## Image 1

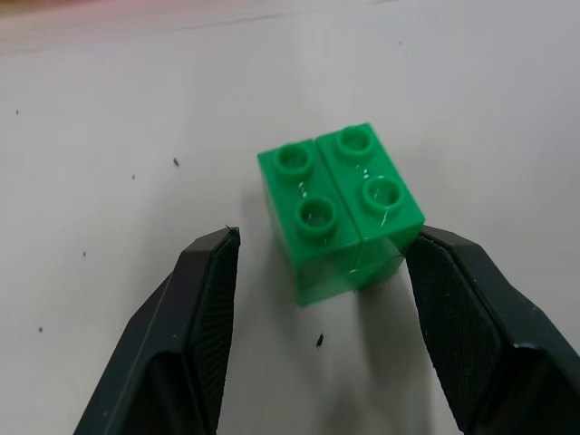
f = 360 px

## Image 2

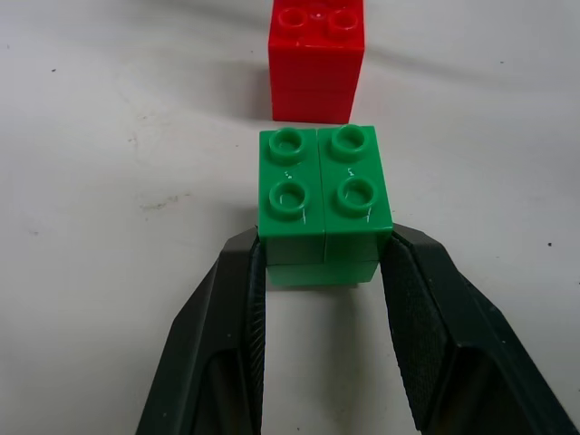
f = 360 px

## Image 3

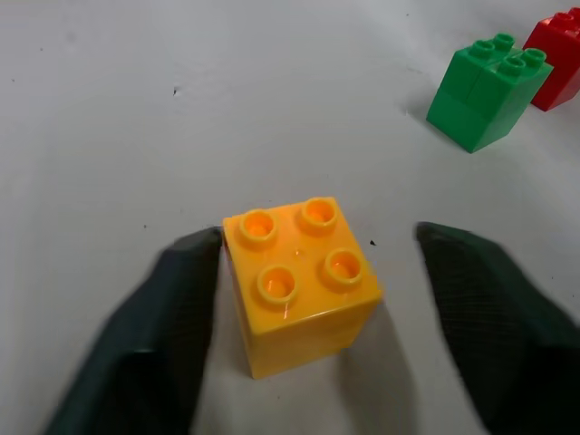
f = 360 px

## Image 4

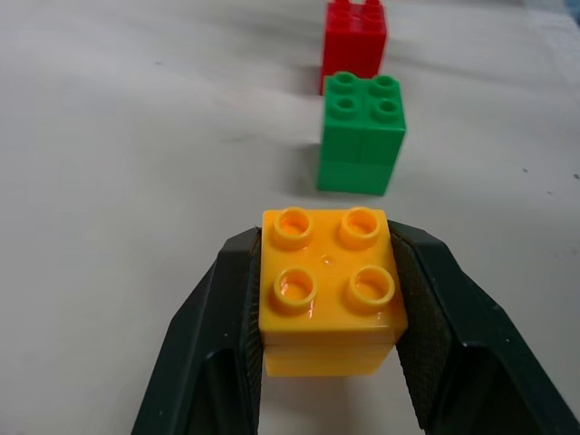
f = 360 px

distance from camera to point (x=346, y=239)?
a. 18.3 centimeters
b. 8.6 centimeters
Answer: b.
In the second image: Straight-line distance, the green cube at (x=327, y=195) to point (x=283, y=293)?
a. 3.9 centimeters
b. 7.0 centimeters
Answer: a.
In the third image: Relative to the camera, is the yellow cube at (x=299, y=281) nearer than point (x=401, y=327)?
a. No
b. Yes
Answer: b.
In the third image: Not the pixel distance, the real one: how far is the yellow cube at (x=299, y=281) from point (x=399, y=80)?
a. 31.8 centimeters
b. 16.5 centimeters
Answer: b.
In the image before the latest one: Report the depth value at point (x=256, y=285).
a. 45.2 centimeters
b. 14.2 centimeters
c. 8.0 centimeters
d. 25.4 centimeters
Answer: c.
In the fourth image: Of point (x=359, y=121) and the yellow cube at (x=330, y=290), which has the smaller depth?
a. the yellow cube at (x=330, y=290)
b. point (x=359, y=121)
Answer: a.
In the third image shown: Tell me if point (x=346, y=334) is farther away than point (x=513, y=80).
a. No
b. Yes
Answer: a.
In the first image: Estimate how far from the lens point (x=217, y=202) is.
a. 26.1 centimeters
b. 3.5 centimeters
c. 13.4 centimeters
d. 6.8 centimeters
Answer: c.
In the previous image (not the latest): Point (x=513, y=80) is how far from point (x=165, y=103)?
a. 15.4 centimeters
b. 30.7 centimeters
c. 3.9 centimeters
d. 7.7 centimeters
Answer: a.
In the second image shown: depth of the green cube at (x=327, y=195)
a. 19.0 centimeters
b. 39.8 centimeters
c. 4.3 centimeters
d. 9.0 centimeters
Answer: d.
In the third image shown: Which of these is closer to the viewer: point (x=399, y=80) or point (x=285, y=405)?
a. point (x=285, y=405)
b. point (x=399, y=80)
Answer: a.
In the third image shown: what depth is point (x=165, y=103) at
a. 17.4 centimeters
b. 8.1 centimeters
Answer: a.
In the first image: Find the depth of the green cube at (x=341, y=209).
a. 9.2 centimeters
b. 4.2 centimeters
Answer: a.
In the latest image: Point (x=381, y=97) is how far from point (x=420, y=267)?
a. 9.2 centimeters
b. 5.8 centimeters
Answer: a.
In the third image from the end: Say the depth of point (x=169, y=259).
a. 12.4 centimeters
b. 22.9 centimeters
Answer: a.
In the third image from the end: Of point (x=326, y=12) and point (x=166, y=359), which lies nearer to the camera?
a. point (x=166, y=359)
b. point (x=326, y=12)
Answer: a.
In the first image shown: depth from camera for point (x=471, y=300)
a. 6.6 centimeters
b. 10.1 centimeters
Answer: a.
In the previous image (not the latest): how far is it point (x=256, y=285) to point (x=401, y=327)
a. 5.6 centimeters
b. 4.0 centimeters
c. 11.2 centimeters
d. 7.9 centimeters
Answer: a.
